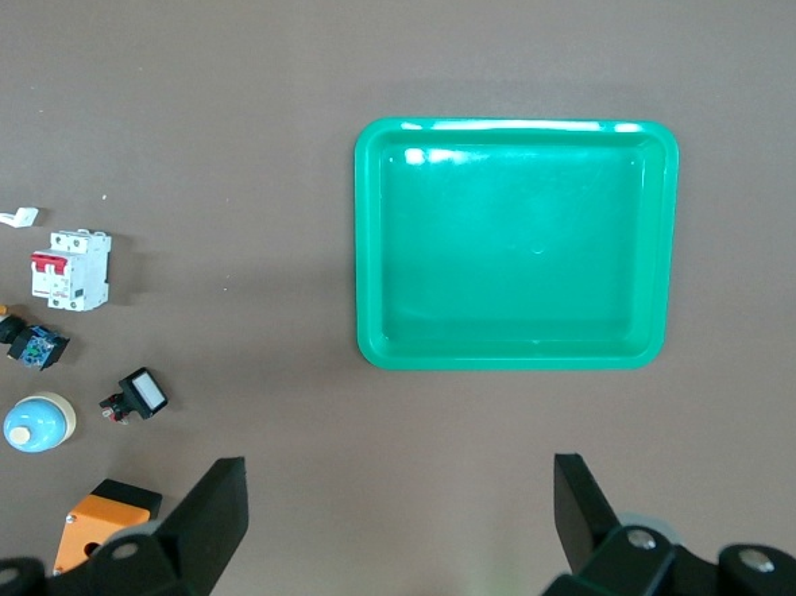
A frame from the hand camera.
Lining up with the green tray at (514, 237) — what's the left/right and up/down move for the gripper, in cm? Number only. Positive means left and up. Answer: [-10.1, 5.2]
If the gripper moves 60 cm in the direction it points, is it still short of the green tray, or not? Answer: No
